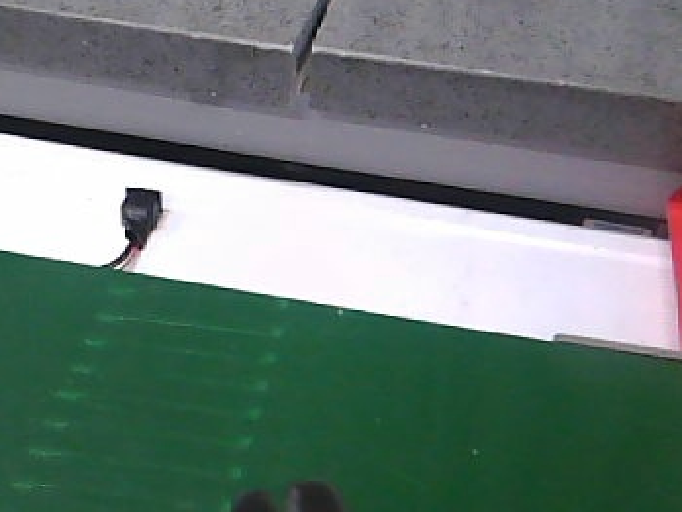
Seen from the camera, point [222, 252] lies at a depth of 549 millimetres.
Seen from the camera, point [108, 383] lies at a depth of 376 millimetres.
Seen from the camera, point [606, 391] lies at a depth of 392 millimetres.
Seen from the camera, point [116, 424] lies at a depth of 361 millimetres.
